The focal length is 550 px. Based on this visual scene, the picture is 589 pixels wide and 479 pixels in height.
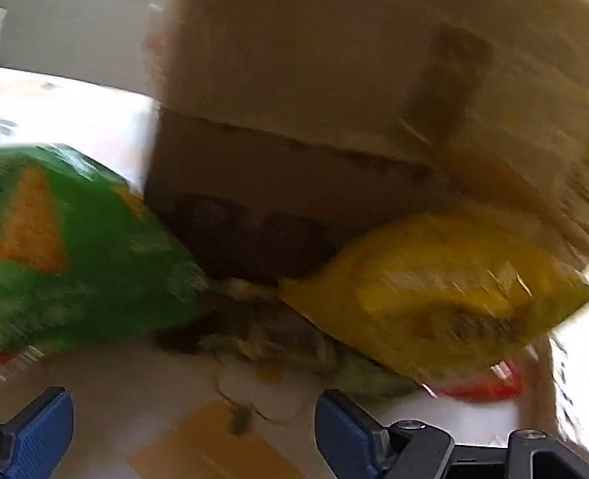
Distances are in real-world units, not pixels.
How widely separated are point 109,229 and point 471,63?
176mm

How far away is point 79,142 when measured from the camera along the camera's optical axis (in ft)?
1.194

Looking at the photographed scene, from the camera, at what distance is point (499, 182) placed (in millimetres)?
276

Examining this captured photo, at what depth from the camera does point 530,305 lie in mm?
221

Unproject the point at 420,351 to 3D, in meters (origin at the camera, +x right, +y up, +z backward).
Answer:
(0.054, -0.046, -0.226)

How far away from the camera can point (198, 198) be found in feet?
0.868

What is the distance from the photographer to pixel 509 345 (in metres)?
0.231

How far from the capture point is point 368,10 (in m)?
0.216

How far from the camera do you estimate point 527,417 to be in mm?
305

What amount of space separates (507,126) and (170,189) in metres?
0.169

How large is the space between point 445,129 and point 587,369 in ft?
0.788

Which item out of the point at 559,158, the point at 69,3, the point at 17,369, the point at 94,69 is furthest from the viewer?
the point at 94,69

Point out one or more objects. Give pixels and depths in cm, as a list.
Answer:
- box [388, 64]: 23.2 cm
- green bag [55, 249]: 19.6 cm

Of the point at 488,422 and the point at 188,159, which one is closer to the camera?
the point at 188,159

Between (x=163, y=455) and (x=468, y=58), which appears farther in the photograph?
(x=468, y=58)

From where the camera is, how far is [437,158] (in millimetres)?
264

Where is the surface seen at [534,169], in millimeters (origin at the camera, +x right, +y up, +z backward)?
(129, 38, -275)

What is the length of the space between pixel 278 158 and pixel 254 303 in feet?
0.264
